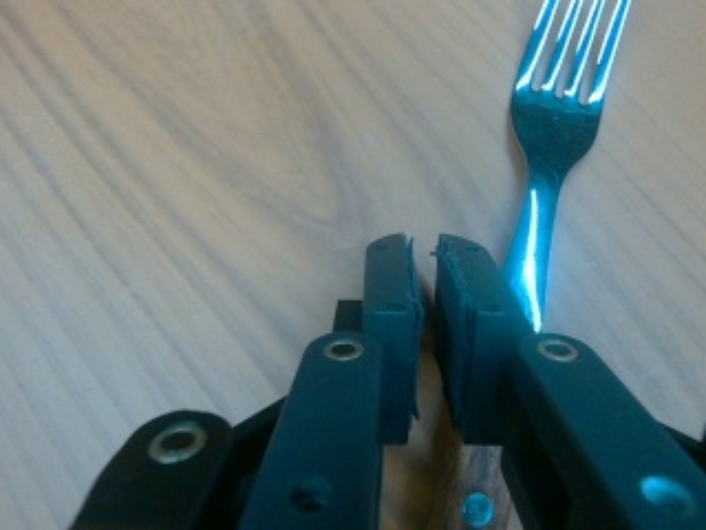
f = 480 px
<question>How far is the fork @ (550, 122) from me, looking through this camera in m? Number only.</question>
<answer>0.121</answer>
<question>Depth estimate for the spot at (356, 89), please. (in m) Number only.</question>
<answer>0.125</answer>
<question>Of the spot at (583, 115) and the spot at (437, 274), which has the smaller depth?</question>
<answer>spot at (437, 274)</answer>
